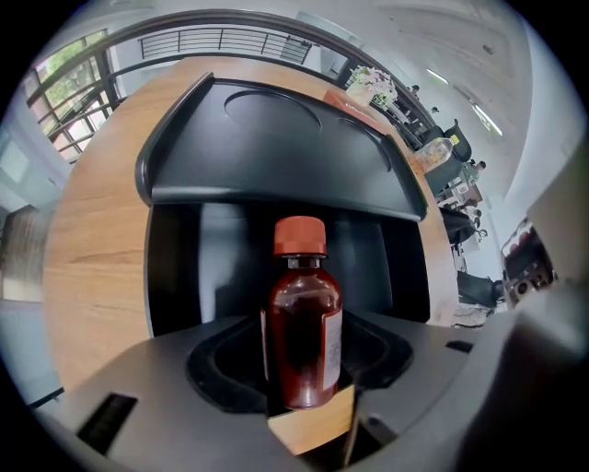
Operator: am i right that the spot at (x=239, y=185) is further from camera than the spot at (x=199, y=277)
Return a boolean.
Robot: False
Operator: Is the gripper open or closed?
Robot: It's partly open.
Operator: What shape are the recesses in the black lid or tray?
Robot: They are round.
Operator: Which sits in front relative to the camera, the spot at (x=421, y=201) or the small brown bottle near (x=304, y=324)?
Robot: The small brown bottle near (x=304, y=324), it seems.
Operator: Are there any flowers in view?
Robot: Yes, there are.
